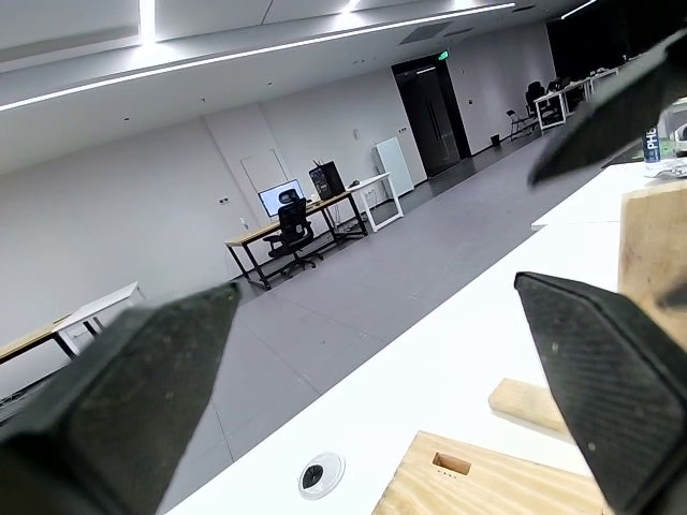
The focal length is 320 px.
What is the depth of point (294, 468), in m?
0.39
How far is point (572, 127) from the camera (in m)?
0.14
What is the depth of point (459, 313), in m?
0.56
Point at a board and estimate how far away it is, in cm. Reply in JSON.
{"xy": [530, 402], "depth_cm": 33.3}
